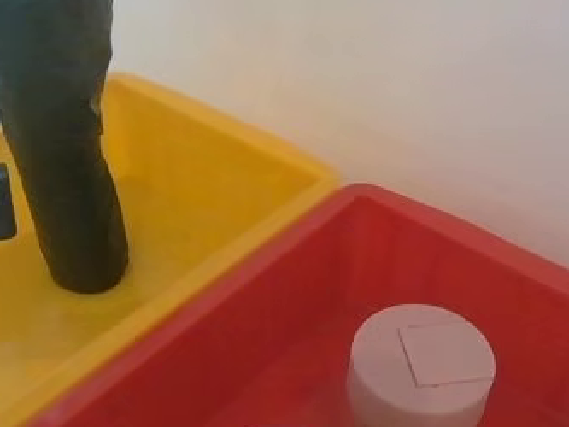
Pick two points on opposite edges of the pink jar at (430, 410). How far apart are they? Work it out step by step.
Real span ~ 4.5 cm
Edges: (352, 410), (484, 410)
Span in pixels = 484 - 352 = 132 px
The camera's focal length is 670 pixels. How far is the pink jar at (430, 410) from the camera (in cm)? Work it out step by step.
Depth = focal length * real span / span in pixels = 670 * 4.5 / 132 = 22.8 cm
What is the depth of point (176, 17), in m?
0.43
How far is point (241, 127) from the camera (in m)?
0.37
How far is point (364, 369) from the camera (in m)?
0.23
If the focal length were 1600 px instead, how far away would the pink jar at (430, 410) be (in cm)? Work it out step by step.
Depth = focal length * real span / span in pixels = 1600 * 4.5 / 132 = 54.5 cm
